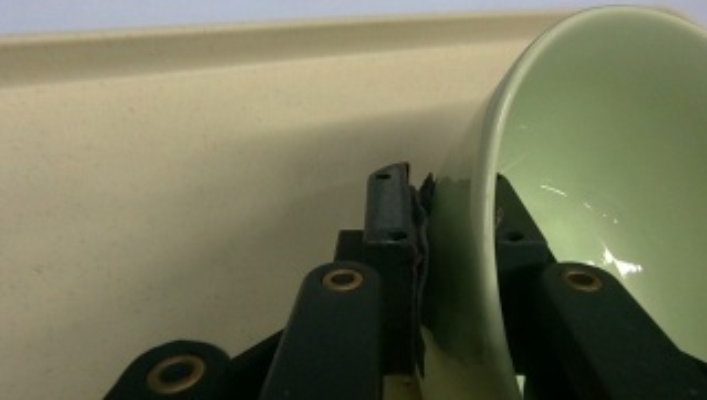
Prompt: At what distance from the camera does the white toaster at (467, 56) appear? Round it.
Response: This photo doesn't show any white toaster.

